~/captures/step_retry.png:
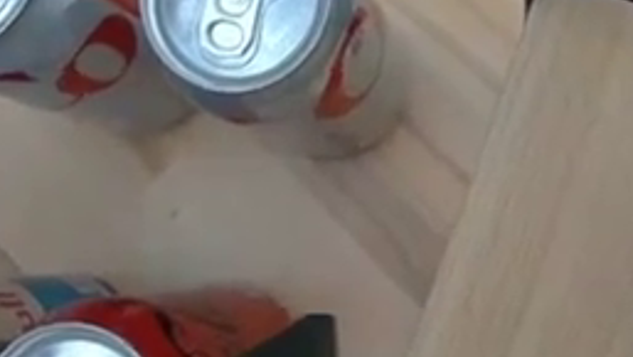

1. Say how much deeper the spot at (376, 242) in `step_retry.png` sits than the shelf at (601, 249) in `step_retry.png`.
6.4 inches
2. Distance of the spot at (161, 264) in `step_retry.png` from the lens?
14.2 inches
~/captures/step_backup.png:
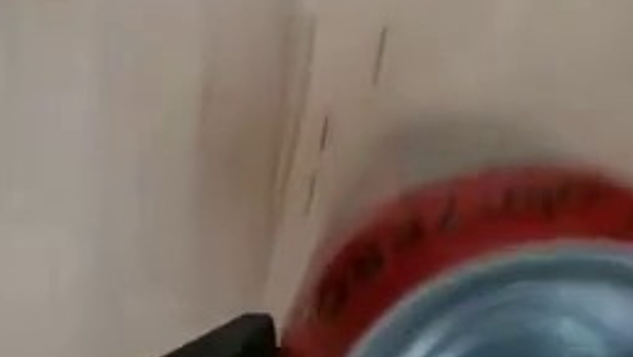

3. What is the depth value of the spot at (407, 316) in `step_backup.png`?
3.1 inches
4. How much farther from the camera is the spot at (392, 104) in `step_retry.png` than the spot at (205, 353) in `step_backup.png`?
9.0 inches
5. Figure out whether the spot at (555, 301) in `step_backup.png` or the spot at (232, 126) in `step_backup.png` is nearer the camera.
the spot at (555, 301) in `step_backup.png`
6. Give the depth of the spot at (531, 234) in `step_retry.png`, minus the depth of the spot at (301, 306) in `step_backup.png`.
3.0 inches
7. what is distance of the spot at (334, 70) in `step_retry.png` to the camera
9.3 inches
